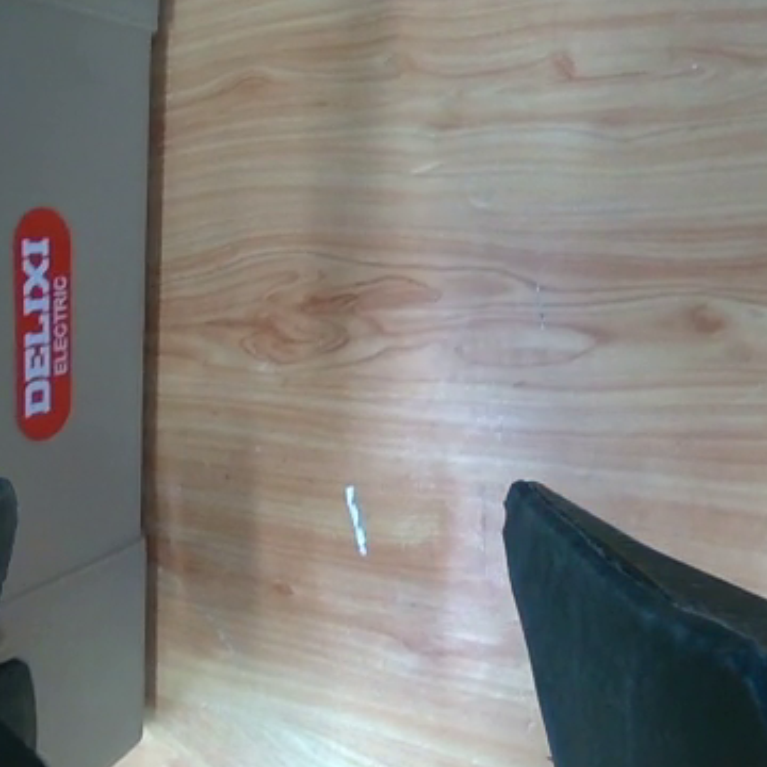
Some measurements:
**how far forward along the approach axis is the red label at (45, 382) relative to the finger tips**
10.6 cm

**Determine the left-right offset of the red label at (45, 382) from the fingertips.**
7.9 cm left

